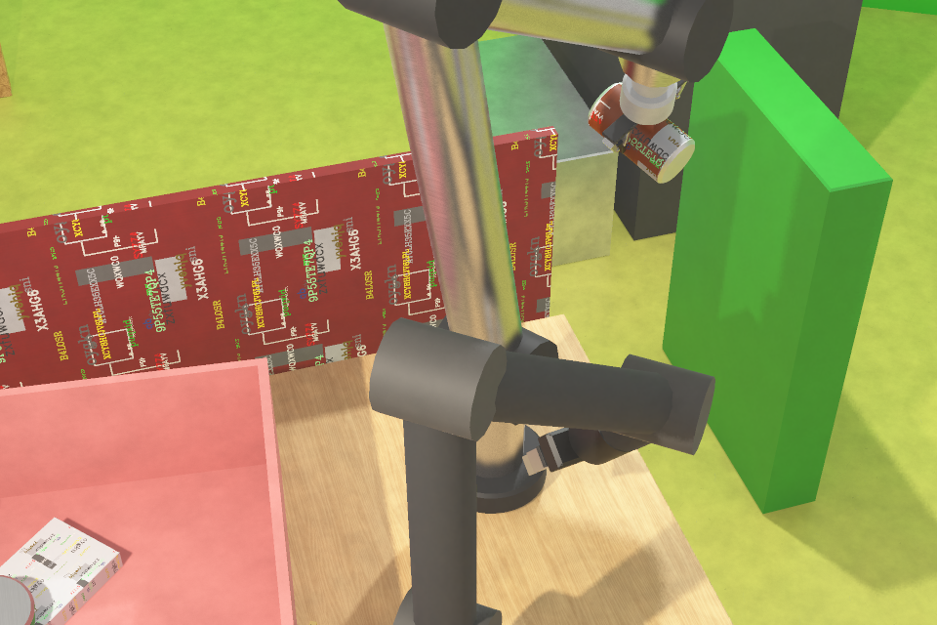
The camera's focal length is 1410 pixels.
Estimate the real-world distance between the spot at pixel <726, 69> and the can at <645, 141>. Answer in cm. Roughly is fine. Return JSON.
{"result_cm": 106}
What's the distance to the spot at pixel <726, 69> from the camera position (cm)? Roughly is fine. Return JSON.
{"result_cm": 265}
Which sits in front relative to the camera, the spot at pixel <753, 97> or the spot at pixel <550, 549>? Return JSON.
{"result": "spot at pixel <550, 549>"}
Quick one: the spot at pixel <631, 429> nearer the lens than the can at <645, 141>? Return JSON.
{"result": true}
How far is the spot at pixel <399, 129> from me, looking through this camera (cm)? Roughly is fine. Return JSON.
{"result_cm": 398}
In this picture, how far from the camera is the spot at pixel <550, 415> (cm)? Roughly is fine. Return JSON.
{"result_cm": 120}
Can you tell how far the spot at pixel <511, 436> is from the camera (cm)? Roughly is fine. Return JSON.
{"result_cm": 165}
